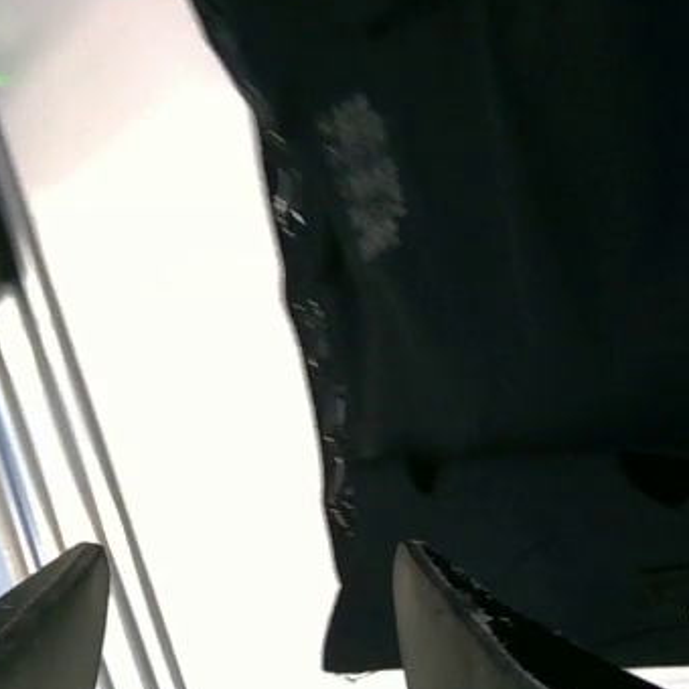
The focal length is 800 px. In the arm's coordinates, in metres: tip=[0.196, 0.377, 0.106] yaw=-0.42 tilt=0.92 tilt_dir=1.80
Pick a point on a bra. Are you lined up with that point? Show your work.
Bra: at (594, 262)
Going straight down, the gripper lands at: (444, 482)
Gap right in the picture ≈ 0.035 m
Gap up in the picture ≈ 0.057 m
Picture right, in the arm's axes = (cos(yaw), sin(yaw)) = (cos(-0.42), sin(-0.42)) = (0.913, -0.408)
Picture up, in the arm's axes = (-sin(yaw), cos(yaw)) = (0.408, 0.913)
Move = gap right × picture right + gap up × picture up = 0.035 × (0.913, -0.408) + 0.057 × (0.408, 0.913) = (0.055, 0.038) m
Target = tip + move = (0.196, 0.377) + (0.055, 0.038) = (0.251, 0.415) m
Distance to move = √(0.055² + 0.038²) = 0.067 m
Lined up (within 0.02 m)? 0.067 ≥ 0.02, so no
